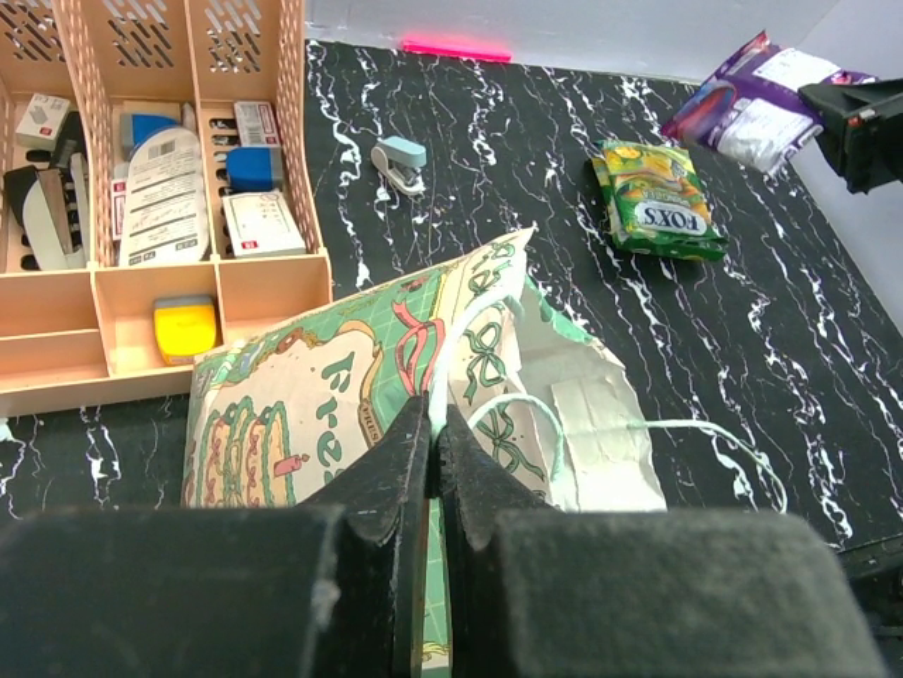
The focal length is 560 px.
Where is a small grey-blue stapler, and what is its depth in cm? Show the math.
Position in the image: (397, 156)
Edges: (398, 137), (398, 189)
Size in the image = 189 - 137 = 52 px
Actual size ≈ 5.4 cm
Distance from the camera = focal length × actual size / size in the image = 560 × 5.4 / 52 = 58.2 cm
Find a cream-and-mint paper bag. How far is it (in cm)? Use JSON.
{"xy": [292, 401], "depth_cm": 25.5}
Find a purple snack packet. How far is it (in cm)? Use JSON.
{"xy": [748, 113], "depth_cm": 51.5}
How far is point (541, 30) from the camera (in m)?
0.772
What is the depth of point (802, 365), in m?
0.650
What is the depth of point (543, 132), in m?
0.723
